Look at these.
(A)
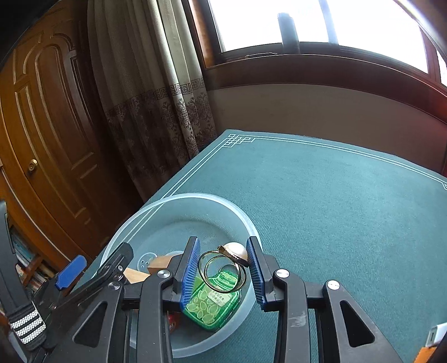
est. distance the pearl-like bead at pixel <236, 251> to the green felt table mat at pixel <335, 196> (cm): 21.0
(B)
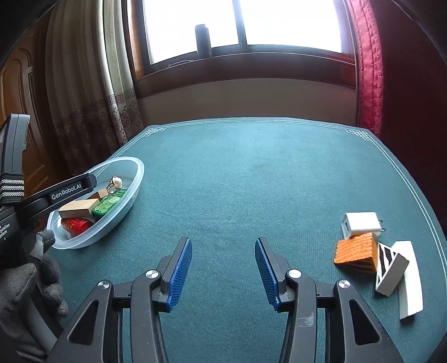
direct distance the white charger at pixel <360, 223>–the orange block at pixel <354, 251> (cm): 3.4
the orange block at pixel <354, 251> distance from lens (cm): 12.1
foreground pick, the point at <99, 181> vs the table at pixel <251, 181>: table at pixel <251, 181>
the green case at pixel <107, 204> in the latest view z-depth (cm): 19.4
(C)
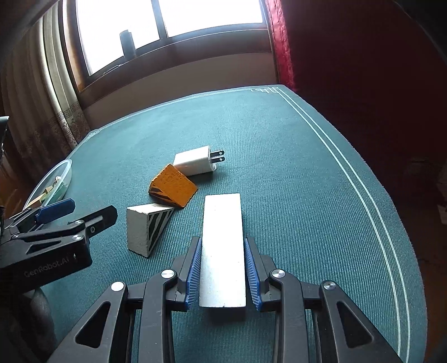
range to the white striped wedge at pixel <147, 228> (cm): 13.4
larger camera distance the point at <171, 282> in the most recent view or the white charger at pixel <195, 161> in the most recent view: white charger at pixel <195, 161> in the most recent view
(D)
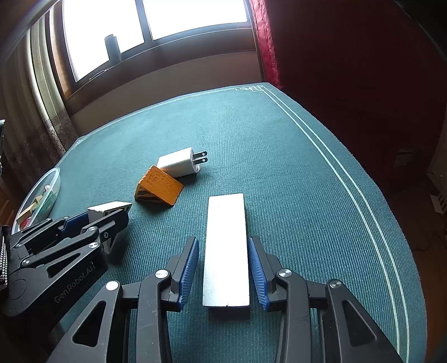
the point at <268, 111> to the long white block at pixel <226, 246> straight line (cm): 27.2
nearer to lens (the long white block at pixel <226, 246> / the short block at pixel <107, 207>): long white block
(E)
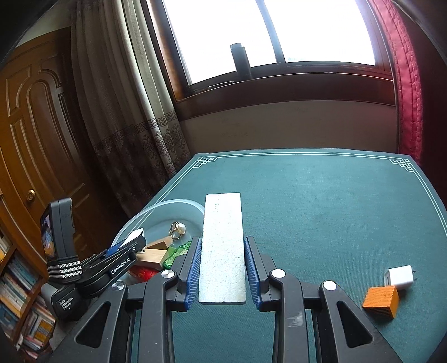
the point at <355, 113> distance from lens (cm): 46.5
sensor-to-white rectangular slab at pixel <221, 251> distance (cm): 10.9
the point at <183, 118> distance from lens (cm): 82.4
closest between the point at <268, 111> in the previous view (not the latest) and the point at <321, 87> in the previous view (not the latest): point at <268, 111> in the previous view (not the latest)
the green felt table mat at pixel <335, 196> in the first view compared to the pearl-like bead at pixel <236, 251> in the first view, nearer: pearl-like bead
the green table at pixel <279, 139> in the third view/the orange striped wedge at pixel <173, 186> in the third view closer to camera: orange striped wedge
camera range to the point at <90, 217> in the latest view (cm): 93.3
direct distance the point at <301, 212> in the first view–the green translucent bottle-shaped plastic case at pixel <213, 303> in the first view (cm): 16.8
